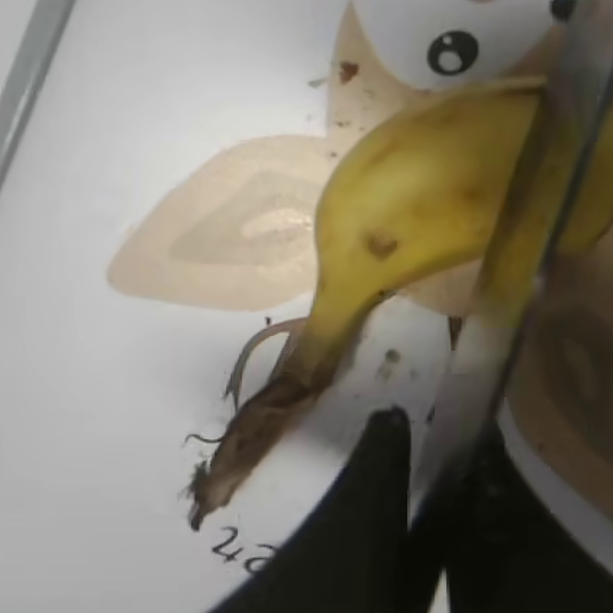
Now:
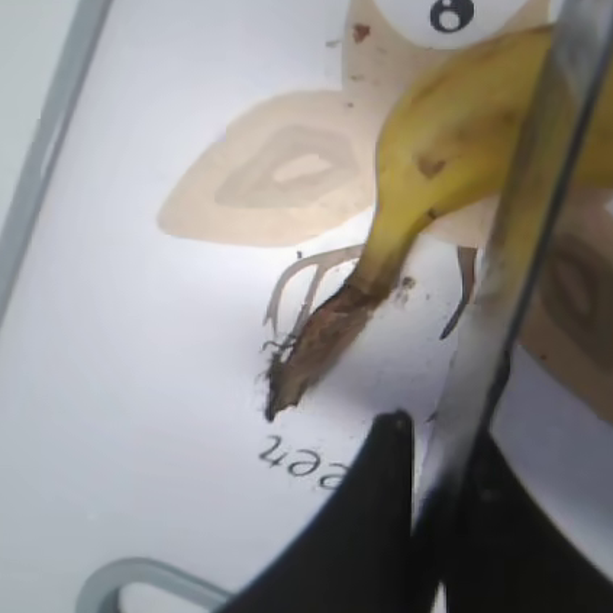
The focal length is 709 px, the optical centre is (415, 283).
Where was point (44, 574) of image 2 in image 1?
out of view
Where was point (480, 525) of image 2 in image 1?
on the gripper
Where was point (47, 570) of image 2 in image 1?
out of view
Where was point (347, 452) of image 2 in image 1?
hidden
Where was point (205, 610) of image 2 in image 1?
out of view
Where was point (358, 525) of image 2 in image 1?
on the gripper
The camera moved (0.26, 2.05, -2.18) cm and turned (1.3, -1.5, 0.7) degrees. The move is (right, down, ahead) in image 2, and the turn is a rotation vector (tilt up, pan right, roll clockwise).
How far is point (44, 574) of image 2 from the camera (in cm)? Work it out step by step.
Match in image 1: out of view, so can't triangulate
Depth ~ 20.6 cm
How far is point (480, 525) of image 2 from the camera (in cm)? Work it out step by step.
Match in image 1: it moves with the camera, so can't triangulate
Depth ~ 8.5 cm
